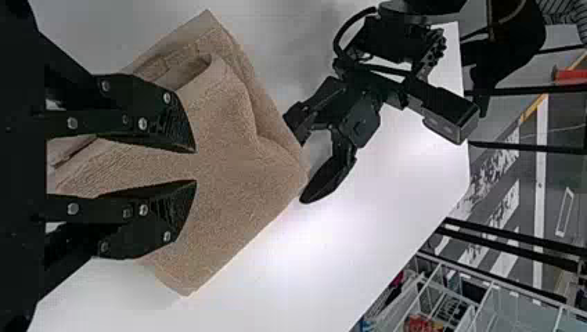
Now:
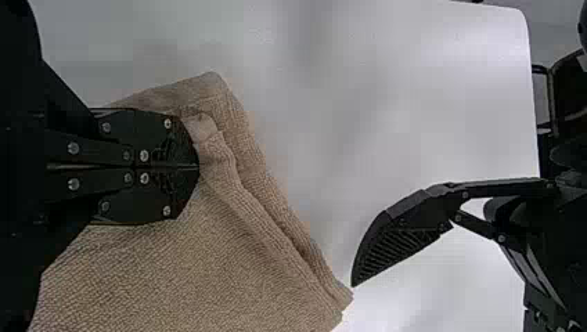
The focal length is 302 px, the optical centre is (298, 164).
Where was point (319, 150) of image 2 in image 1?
[283, 52]
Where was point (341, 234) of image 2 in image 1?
hidden
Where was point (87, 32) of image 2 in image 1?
out of view
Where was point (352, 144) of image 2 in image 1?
[307, 46]
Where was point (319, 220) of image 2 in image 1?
[289, 103]
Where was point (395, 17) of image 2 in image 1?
out of view
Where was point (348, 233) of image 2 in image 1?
hidden
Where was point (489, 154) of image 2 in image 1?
hidden
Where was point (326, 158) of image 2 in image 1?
[289, 58]
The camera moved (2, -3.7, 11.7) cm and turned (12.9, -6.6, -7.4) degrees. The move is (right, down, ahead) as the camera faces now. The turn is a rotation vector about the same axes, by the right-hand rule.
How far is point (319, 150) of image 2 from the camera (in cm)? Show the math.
Match in image 1: (283, 52)
Lens distortion: small
With the camera's turn undone = (283, 52) rotated by (-12.9, 6.6, 7.4) degrees = (327, 125)
Parallax in y = 125 − 150 = -25 px
Pixels from centre = 125 − 164 = -39 px
Depth = (focal length × move down − pixels from centre × move ahead) ÷ parallax = (302 × (-3.7) − (-39) × 11.7) ÷ (-25) = (-1117.4 − (-456.3)) ÷ (-25) = -661.1 ÷ (-25) = 26.4 cm
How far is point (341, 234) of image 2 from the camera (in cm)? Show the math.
Match in image 1: hidden, so can't triangulate
Depth by eye ≈ 27.6 cm
